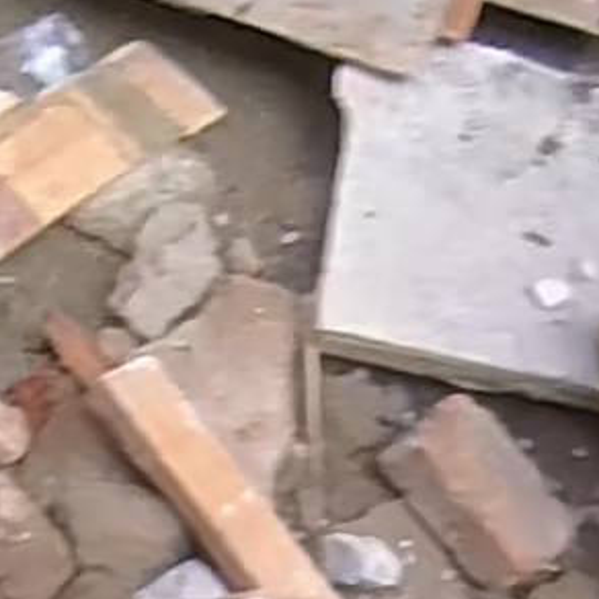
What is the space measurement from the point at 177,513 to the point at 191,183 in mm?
259

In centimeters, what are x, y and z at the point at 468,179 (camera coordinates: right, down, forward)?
(10.9, -7.8, 83.1)

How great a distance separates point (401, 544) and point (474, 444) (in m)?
0.073

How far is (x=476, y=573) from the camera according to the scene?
0.738m

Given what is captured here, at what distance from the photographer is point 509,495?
28.77 inches

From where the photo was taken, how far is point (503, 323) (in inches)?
30.26

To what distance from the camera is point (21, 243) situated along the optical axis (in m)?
0.820

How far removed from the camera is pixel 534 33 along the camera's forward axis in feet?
3.002

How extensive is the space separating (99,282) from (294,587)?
0.855ft

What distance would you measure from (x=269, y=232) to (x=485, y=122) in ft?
0.529

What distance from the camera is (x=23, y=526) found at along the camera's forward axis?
0.689 metres

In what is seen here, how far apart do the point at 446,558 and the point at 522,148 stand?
280 millimetres

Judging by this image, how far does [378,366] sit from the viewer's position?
775mm

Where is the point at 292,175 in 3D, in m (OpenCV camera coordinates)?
(-0.005, -0.085, 0.873)

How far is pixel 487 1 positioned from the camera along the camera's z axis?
0.902m

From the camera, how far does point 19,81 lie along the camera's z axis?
35.05 inches

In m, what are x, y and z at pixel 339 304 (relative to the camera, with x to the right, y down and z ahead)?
(0.024, 0.003, 0.759)
